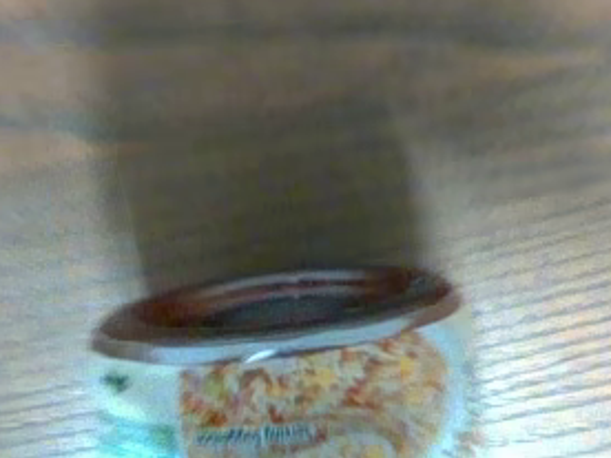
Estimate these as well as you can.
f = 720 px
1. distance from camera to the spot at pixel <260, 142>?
15.6 cm.
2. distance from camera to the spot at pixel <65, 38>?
15.4 cm.
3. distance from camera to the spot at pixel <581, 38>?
15.5 cm.
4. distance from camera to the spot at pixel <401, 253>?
15.9 cm.
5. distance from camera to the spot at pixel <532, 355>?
16.2 cm.
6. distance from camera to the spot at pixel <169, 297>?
15.5 cm.
